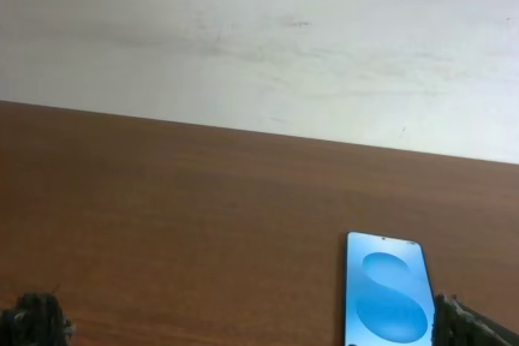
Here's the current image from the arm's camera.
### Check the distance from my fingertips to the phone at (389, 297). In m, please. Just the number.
0.270

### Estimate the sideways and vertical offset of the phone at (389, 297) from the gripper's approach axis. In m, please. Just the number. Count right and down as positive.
(0.114, 0.163)

